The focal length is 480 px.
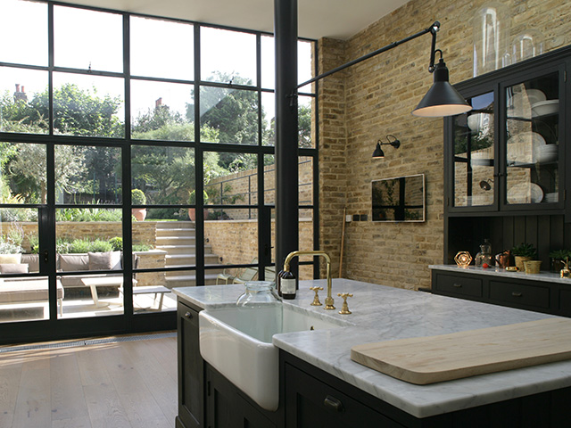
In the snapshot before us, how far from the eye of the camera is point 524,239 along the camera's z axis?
4047mm

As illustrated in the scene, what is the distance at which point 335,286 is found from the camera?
298cm

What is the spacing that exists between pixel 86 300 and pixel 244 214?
2.11 meters

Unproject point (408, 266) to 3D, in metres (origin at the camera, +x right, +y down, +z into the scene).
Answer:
(1.38, 0.59, 5.40)

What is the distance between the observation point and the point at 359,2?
5.46 metres

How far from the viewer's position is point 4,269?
516 cm

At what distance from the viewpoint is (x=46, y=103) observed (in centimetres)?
534

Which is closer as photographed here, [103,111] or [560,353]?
[560,353]

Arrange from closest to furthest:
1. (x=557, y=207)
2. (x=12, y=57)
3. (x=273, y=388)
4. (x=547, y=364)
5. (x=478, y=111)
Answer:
(x=547, y=364), (x=273, y=388), (x=557, y=207), (x=478, y=111), (x=12, y=57)

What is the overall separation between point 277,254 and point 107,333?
3257 mm

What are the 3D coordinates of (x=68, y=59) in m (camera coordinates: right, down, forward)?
(-2.47, -1.76, 5.45)

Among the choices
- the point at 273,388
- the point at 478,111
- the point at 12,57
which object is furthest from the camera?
the point at 12,57

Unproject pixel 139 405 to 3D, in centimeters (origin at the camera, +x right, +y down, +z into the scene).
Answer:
(-106, 139, 348)

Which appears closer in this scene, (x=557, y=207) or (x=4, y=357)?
(x=557, y=207)

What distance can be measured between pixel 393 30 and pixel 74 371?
4.98 metres

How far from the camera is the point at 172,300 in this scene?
586 centimetres

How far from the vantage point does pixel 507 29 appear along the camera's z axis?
13.6ft

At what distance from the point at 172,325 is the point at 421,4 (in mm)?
4678

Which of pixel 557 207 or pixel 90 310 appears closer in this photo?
pixel 557 207

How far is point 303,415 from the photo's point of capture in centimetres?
151

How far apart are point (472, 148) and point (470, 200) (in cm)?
44

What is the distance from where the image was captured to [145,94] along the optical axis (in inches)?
227

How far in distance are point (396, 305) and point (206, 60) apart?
4.72 m
